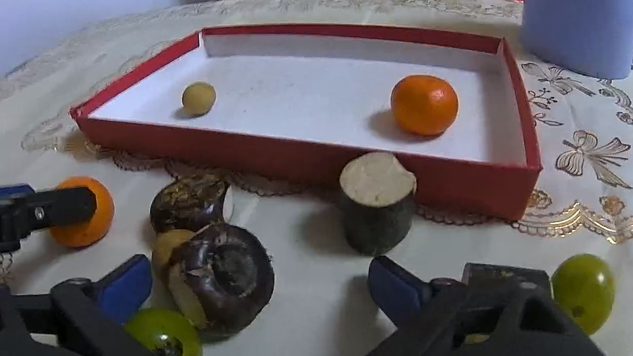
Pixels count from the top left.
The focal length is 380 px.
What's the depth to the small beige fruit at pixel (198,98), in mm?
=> 294 millimetres
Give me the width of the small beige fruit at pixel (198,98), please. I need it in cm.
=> 2.8 centimetres
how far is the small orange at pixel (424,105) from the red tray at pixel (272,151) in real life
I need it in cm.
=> 9.8 centimetres
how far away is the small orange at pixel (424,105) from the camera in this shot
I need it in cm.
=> 21.5 centimetres
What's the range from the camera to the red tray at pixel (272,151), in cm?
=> 20.3 centimetres
